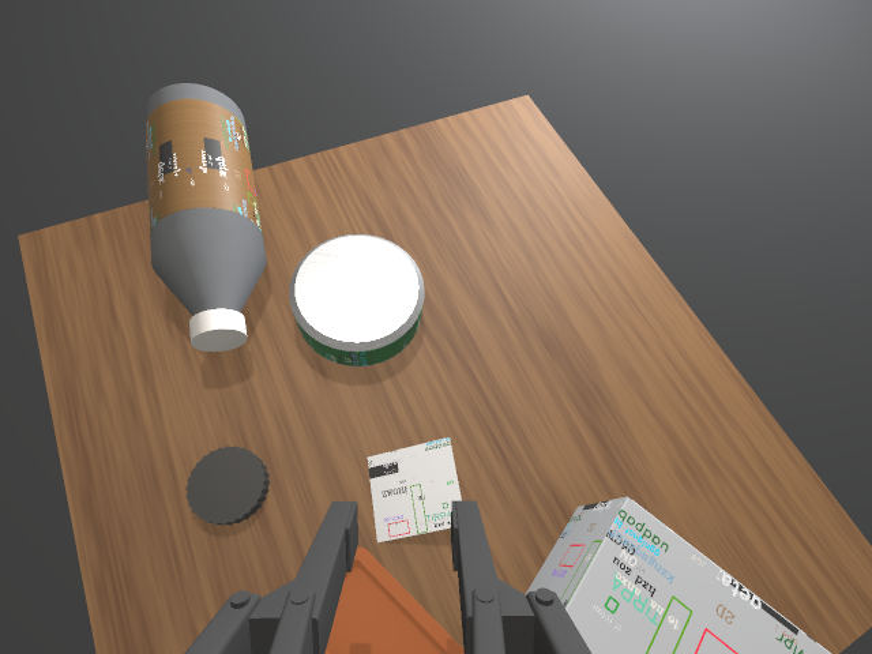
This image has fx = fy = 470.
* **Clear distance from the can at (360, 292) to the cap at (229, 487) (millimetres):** 71 millimetres
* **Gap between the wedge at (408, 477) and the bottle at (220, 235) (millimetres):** 101 millimetres
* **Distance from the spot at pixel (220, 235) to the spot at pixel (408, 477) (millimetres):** 177 millimetres
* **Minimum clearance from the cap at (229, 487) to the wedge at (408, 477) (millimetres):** 57 millimetres
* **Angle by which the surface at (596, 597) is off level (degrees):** 0 deg
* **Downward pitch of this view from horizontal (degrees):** 64 deg
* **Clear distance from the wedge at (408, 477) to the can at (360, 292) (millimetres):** 57 millimetres
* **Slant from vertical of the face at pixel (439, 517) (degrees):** 66 deg
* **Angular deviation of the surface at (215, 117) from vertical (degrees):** 55 deg
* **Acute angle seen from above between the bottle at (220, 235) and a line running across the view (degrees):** 74 deg
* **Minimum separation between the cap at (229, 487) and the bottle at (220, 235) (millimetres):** 57 millimetres
